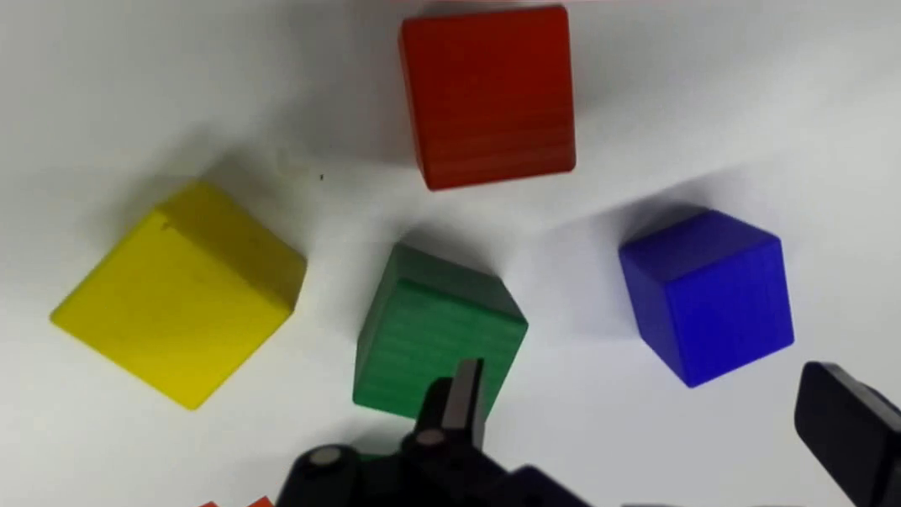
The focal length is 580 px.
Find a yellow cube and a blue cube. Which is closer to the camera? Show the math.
Yellow cube: pixel (173, 308), depth ~ 17.6 cm
Blue cube: pixel (727, 308), depth ~ 22.4 cm
Depths: 17.6 < 22.4
Closer: yellow cube
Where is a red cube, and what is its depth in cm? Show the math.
Position in the image: (497, 96)
Edges: (407, 103), (573, 92)
Span in the image = sqrt((573 - 407)**2 + (103 - 92)**2) = 166 px
Physical span ~ 5.1 cm
Distance from the camera = focal length * physical span / span in the image = 580 * 5.1 / 166 = 17.8 cm
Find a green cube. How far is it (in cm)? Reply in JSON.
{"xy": [438, 345], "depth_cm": 20.1}
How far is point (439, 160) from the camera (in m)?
0.179
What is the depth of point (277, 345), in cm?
23.9
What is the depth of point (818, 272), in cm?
29.0
